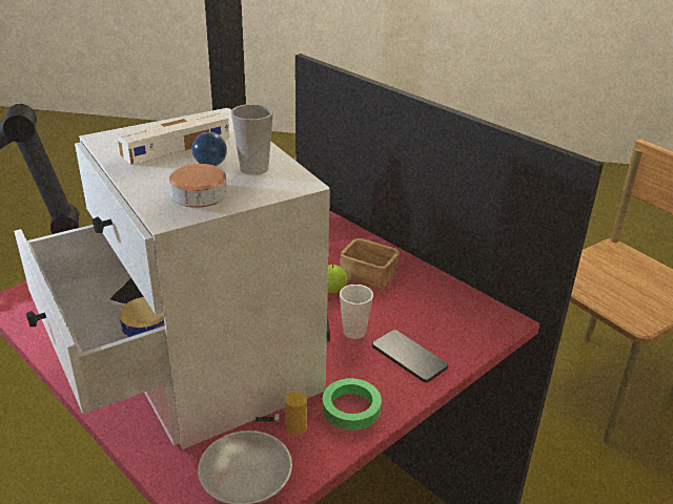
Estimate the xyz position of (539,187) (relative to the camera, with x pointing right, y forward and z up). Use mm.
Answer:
(430, 1529, 137)

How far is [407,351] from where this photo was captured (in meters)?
1.461

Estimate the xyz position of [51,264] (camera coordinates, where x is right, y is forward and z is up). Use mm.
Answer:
(-533, 1352, -23)

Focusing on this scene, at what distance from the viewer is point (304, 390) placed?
1.337 meters

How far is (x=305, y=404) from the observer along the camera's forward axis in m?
1.248

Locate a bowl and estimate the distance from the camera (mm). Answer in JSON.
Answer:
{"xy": [245, 467], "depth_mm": 1207}

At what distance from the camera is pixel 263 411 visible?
4.282 feet

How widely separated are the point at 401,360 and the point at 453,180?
48.8cm

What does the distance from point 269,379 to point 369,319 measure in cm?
35.0

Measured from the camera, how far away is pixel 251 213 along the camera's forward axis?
108.1cm

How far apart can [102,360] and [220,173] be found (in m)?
0.330

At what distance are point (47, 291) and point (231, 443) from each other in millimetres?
389

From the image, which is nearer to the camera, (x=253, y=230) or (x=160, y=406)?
(x=253, y=230)

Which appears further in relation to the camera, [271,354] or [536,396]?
[536,396]

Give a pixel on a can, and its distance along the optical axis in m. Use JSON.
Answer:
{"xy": [139, 317], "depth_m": 1.248}

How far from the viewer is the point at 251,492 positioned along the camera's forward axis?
1.164 m

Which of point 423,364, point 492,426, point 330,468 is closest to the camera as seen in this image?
point 330,468

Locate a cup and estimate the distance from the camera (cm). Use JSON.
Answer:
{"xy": [252, 137], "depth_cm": 112.9}

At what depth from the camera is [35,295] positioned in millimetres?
1277

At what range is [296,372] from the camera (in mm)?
1301
